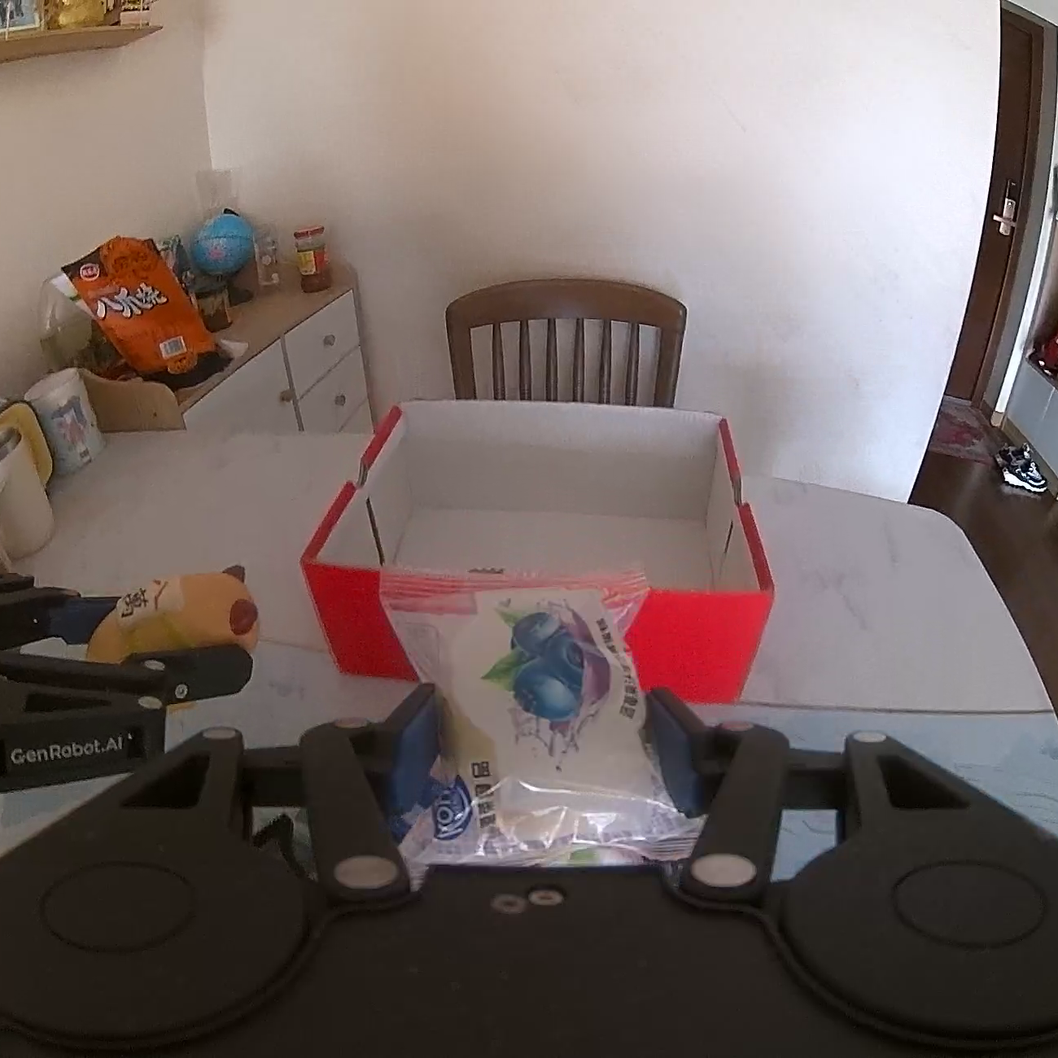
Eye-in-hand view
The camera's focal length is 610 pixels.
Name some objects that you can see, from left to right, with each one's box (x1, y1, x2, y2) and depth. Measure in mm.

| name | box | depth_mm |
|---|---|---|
| white mug | [24, 369, 105, 474] | 582 |
| orange snack bag | [63, 237, 217, 376] | 614 |
| white drawer cabinet | [184, 343, 299, 434] | 879 |
| blue globe | [192, 213, 255, 277] | 984 |
| white drawer cabinet | [284, 292, 361, 395] | 1030 |
| glass jar | [294, 225, 333, 293] | 1054 |
| white drawer cabinet | [299, 350, 372, 434] | 1161 |
| red and white box | [301, 401, 774, 703] | 533 |
| wooden chair | [447, 279, 687, 407] | 1051 |

